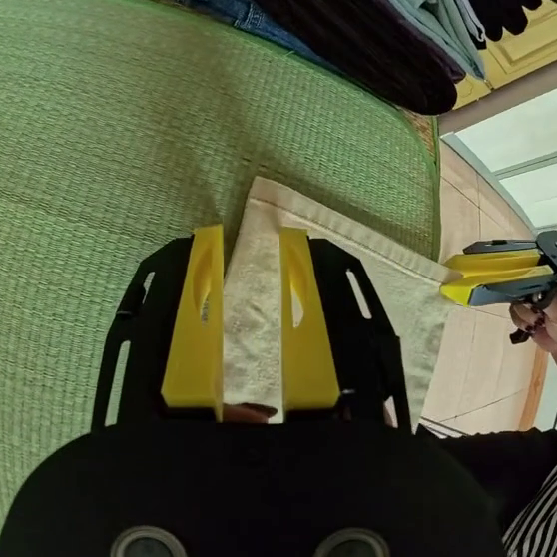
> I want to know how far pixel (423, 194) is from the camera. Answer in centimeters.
29.8
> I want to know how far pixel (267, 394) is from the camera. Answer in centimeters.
20.8
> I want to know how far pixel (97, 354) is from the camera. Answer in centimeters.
16.0
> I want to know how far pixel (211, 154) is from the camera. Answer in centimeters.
19.3
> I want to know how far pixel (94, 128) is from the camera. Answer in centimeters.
15.3
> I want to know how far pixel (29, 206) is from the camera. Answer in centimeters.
13.6
